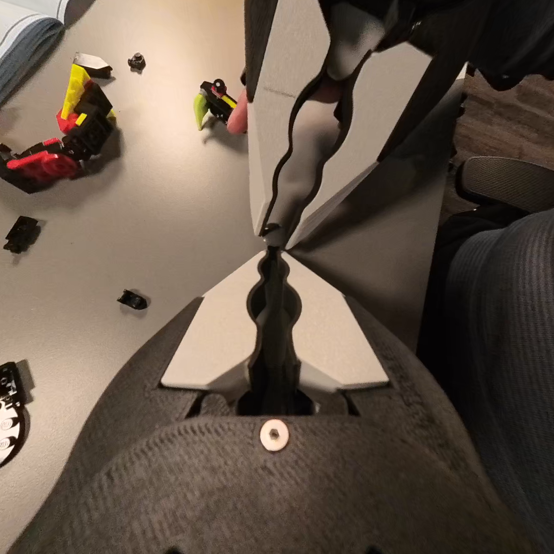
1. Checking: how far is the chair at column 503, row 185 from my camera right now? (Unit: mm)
~305 mm
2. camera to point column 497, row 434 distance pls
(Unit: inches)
~6.0 in
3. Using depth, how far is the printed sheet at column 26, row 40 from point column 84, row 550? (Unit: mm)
~294 mm
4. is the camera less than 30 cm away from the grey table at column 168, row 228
yep
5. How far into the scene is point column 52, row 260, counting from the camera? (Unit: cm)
~13.7 cm
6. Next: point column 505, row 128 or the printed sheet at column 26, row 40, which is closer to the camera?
the printed sheet at column 26, row 40
